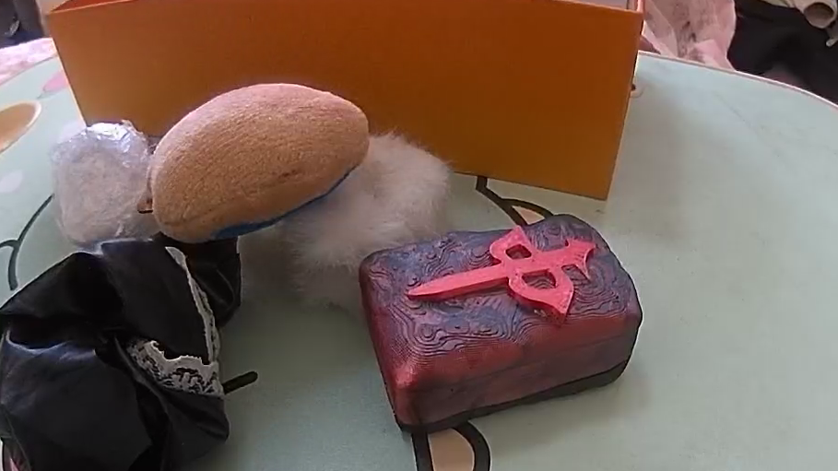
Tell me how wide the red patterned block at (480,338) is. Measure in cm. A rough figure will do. 4
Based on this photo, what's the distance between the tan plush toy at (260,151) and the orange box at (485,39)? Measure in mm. 76
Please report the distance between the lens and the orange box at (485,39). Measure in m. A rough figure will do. 0.15
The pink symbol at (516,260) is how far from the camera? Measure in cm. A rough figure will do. 13
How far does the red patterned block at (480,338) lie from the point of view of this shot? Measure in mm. 116
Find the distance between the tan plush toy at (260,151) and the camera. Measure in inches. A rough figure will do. 5
